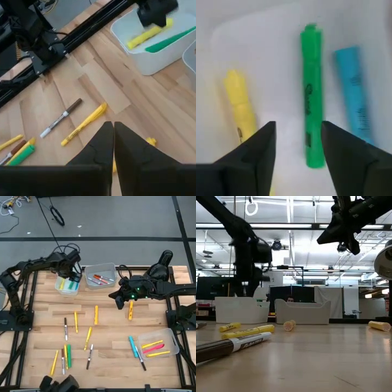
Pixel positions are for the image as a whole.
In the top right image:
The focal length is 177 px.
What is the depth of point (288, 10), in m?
0.147
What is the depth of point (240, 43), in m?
0.154
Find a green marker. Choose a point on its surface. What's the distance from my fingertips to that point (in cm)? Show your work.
Where the fingertips would meet: pixel (300, 130), depth: about 11.0 cm
Green marker: pixel (311, 97), depth: about 14.4 cm
Ahead = object depth - fingertip depth = 14.4 - 11.0 = 3.4 cm
Right of the fingertips: about 1.3 cm
Down from the fingertips: about -2.1 cm
Straight-line distance = sqrt(ahead^2 + right^2 + down^2) = sqrt(3.4^2 + 1.3^2 + (-2.1)^2) = 4.2 cm
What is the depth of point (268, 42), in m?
0.153
